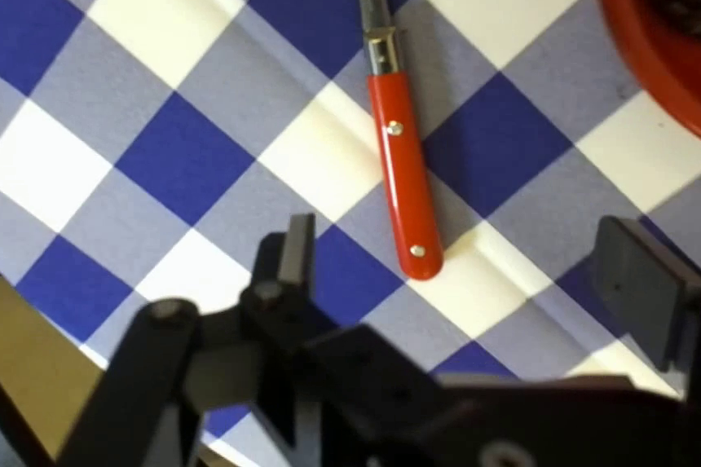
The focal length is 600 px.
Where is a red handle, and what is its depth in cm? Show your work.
Position in the image: (420, 253)
Edges: (385, 180), (426, 172)
Span in pixels = sqrt((426 - 385)**2 + (180 - 172)**2) = 42 px
Physical span ~ 1.6 cm
Distance from the camera = focal length * physical span / span in pixels = 600 * 1.6 / 42 = 22.9 cm
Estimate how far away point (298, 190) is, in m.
0.244
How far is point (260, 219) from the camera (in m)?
0.251
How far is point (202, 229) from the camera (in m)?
0.256
